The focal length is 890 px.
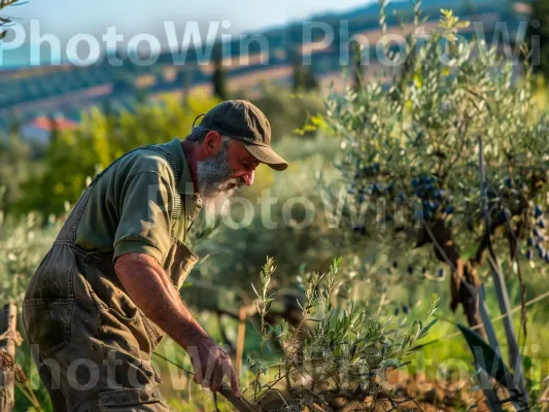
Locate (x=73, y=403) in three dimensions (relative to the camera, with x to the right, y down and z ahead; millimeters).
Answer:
(-886, 870, 3923)

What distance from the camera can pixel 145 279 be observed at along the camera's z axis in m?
3.55

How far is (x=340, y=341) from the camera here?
406 cm

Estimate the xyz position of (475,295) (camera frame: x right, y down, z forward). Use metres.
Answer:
(1.37, 0.61, 6.02)

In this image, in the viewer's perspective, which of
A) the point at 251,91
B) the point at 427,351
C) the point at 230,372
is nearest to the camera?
the point at 230,372

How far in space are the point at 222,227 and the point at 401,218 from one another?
8.76 metres

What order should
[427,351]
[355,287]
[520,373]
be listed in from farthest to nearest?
[427,351]
[355,287]
[520,373]

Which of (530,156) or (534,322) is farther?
(534,322)

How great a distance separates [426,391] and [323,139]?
22879mm

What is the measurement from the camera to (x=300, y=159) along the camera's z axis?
1076 inches

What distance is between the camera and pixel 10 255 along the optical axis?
8.45m

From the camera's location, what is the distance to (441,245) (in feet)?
20.0

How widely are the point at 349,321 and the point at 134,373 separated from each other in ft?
3.25

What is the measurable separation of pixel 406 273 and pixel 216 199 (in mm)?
3388

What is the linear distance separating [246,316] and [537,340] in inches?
189

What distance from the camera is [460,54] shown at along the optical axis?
20.4 feet

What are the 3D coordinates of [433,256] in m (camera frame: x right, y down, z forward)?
(1.19, 0.38, 6.64)

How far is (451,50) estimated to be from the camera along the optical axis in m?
6.26

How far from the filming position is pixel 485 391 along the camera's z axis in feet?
18.0

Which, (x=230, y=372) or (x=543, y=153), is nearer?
(x=230, y=372)

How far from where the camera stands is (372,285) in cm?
756

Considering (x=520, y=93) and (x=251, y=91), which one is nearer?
(x=520, y=93)

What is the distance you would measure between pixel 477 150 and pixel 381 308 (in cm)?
143
